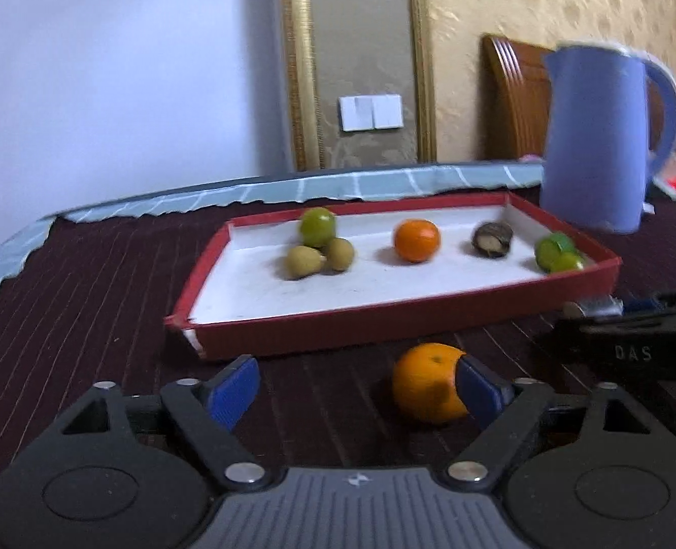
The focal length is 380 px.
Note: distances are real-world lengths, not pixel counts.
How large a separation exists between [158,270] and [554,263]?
0.373 metres

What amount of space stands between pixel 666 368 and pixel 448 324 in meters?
0.146

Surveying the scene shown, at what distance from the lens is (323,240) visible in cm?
32.1

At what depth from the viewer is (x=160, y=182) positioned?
36.05 inches

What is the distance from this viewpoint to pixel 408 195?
1.783ft

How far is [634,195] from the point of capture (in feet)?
1.164

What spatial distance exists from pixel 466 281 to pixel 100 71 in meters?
0.999

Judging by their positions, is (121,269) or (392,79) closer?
(121,269)

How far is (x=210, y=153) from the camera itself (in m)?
0.932

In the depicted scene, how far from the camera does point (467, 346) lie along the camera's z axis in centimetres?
22.7

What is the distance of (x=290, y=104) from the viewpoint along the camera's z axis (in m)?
0.853

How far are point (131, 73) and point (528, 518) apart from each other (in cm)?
107.3

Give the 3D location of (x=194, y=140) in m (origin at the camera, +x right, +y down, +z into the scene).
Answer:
(-0.379, -0.348, 0.902)

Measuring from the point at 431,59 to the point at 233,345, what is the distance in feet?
3.252

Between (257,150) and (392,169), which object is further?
(257,150)

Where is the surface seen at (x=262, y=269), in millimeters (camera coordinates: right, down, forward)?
(-70, -5, 345)

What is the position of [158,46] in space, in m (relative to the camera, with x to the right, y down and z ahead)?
(-0.469, -0.577, 0.767)

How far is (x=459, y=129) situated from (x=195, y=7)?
856 mm

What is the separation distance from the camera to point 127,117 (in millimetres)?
817

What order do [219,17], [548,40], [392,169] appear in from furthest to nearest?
[548,40] > [219,17] > [392,169]

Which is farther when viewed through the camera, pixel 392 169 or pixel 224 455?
pixel 392 169

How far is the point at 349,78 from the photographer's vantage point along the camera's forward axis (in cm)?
87.7

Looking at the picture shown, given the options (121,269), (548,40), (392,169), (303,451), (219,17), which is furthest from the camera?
(548,40)
